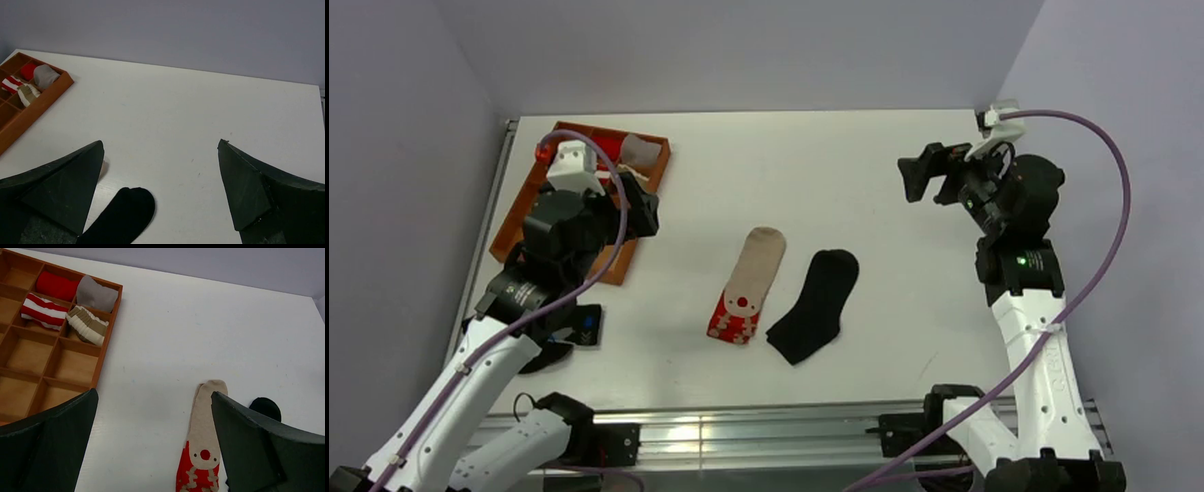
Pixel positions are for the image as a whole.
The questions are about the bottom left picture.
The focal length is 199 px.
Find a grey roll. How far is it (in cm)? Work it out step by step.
Position in the image: (96, 293)
Edge pixels: (77, 287), (114, 303)
Apparent size = √((114 - 77)² + (303 - 287)²) = 40 px
Real size ≈ 8.1 cm
Depth = focal length · real size / apparent size = 199 · 8.1 / 40 = 40.3 cm
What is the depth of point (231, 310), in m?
0.61
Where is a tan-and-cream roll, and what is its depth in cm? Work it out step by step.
Position in the image: (87, 324)
Edge pixels: (80, 337), (93, 314)
Apparent size = √((93 - 80)² + (337 - 314)²) = 26 px
Real size ≈ 5.7 cm
Depth = focal length · real size / apparent size = 199 · 5.7 / 26 = 43.6 cm
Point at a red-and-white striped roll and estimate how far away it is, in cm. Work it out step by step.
Position in the image: (43, 310)
Edge pixels: (38, 323), (48, 300)
Apparent size = √((48 - 38)² + (323 - 300)²) = 25 px
Real size ≈ 5.2 cm
Depth = focal length · real size / apparent size = 199 · 5.2 / 25 = 41.4 cm
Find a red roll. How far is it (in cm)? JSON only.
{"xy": [56, 285], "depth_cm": 42.1}
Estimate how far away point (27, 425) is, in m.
0.08
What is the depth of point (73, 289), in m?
0.42
